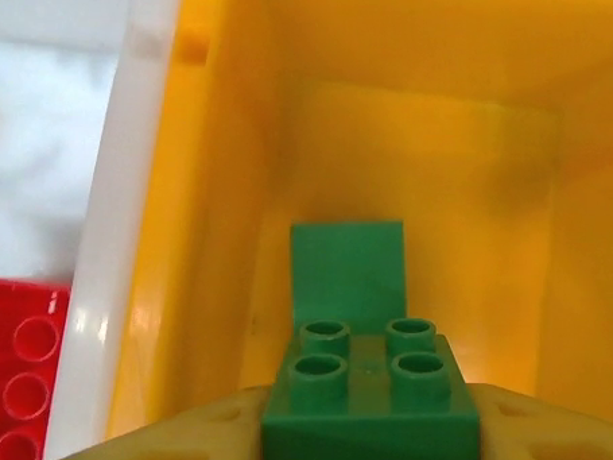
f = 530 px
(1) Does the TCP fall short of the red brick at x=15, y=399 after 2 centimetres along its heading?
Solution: Yes.
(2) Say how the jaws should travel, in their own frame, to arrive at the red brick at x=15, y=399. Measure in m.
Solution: Left: 0.100 metres, down: 0.040 metres, forward: 0.043 metres.
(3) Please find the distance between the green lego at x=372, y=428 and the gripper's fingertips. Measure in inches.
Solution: 0.8 inches.
